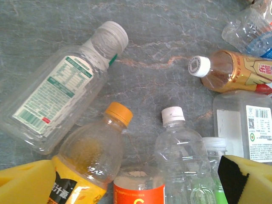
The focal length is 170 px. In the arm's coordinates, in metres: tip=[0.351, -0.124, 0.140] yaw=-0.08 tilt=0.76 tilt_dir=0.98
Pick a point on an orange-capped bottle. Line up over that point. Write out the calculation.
Orange-capped bottle: pixel (91, 157)
Going straight down, the gripper lands at: (103, 152)
Offset right in the picture ≈ -0.012 m
Offset up in the picture ≈ -0.004 m
Picture right, in the arm's axes = (cos(yaw), sin(yaw)) = (cos(-0.08), sin(-0.08)) = (0.997, -0.080)
Picture up, in the arm's axes = (-sin(yaw), cos(yaw)) = (0.080, 0.997)
Move = offset right × picture right + offset up × picture up = -0.012 × (0.997, -0.080) + (-0.004) × (0.080, 0.997) = (-0.012, -0.003) m
Target = tip + move = (0.351, -0.124) + (-0.012, -0.003) = (0.339, -0.127) m
Distance to move = √((-0.012)² + (-0.003)²) = 0.012 m
Lined up already (within 0.02 m)? 0.012 < 0.02, so yes
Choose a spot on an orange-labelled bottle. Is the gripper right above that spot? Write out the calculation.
Orange-labelled bottle: pixel (138, 191)
Going straight down, the gripper lands at: (103, 152)
Offset right in the picture ≈ 0.032 m
Offset up in the picture ≈ -0.038 m
Picture right, in the arm's axes = (cos(yaw), sin(yaw)) = (cos(-0.08), sin(-0.08)) = (0.997, -0.080)
Picture up, in the arm's axes = (-sin(yaw), cos(yaw)) = (0.080, 0.997)
Move = offset right × picture right + offset up × picture up = 0.032 × (0.997, -0.080) + (-0.038) × (0.080, 0.997) = (0.029, -0.040) m
Target = tip + move = (0.351, -0.124) + (0.029, -0.040) = (0.380, -0.164) m
Distance to move = √(0.029² + (-0.040)²) = 0.049 m
Lined up (within 0.02 m)? 0.049 ≥ 0.02, so no
